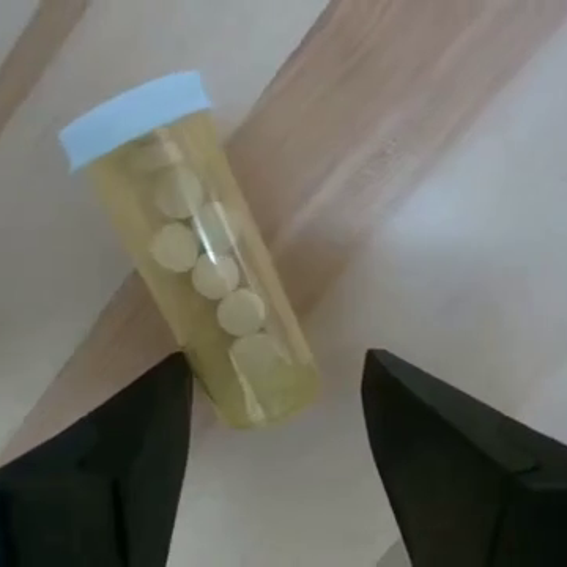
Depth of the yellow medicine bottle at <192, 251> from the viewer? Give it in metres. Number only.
0.087
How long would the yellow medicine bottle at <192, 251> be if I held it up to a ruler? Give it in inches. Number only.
2.4
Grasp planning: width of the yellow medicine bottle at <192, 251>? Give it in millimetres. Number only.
22
